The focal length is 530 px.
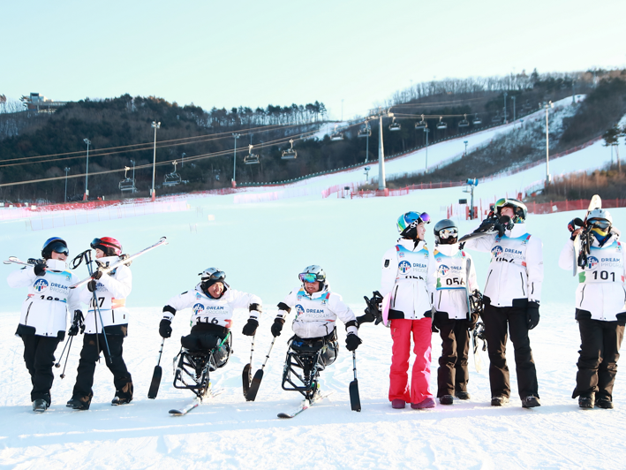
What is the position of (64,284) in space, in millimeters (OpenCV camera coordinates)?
(-2911, 584, 6236)

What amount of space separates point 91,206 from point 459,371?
40.3 meters

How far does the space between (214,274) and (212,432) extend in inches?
73.9

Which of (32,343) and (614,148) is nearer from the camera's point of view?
(32,343)

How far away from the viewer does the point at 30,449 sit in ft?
15.1

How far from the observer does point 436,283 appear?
6.04 meters

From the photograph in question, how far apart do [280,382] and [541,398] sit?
3.27 metres

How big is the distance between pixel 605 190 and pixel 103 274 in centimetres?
4098

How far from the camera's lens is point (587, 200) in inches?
1224

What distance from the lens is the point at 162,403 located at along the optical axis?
608 cm

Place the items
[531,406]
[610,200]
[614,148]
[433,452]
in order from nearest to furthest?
[433,452] < [531,406] < [610,200] < [614,148]

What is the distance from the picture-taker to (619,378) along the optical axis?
22.3 feet

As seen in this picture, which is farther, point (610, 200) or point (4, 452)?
point (610, 200)

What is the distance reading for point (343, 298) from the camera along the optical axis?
51.0 feet

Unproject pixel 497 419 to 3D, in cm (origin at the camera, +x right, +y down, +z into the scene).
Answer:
(180, 179, 510)

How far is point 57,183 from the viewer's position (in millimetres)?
80589

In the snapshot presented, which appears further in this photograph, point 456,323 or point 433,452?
point 456,323

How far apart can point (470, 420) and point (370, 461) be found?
142 cm

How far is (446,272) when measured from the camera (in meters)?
6.05

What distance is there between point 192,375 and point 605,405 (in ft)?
14.6

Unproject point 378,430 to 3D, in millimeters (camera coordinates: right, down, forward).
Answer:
(601, 1797, 4831)

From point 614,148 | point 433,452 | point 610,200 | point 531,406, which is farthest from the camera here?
point 614,148

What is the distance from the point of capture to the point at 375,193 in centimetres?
3968
